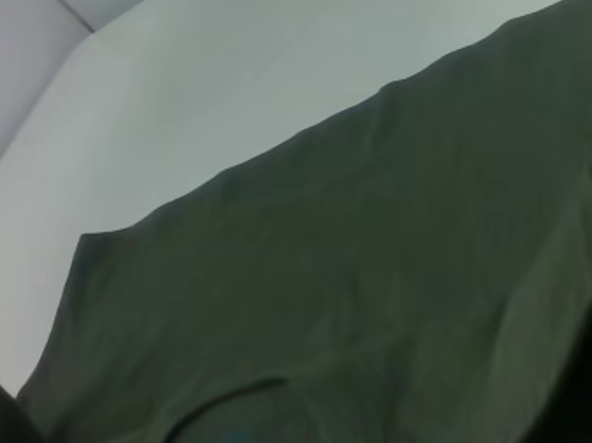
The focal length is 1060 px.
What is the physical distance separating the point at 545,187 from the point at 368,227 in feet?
0.36

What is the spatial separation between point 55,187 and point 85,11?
34.8 centimetres

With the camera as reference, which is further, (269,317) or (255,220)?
(255,220)

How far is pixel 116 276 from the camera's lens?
0.71 meters

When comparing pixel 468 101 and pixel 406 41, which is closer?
pixel 468 101

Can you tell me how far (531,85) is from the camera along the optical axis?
51.7cm

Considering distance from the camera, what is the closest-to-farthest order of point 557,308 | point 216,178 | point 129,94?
point 557,308
point 216,178
point 129,94

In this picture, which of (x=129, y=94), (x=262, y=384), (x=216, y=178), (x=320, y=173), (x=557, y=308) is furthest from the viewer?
(x=129, y=94)

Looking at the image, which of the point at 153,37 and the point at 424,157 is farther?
the point at 153,37

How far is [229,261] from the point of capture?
2.024 feet

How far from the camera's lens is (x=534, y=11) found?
565mm

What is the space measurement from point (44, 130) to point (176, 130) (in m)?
0.30

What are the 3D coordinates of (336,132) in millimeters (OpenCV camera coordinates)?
(24, -53, 632)

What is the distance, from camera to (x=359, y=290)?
50.4cm

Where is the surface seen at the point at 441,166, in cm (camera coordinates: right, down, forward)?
(7.3, -2.7, 52.5)

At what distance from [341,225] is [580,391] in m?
0.22

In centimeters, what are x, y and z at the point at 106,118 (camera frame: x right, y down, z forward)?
(-17.0, -9.3, 96.8)

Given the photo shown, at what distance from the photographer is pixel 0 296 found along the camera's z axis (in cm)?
85.0

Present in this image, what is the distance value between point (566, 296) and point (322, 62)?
0.43 metres

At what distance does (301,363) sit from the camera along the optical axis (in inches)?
19.65

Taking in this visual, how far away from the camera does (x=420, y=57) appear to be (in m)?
0.62

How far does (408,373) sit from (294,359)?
8.2 centimetres

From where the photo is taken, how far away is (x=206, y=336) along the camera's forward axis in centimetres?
57.9
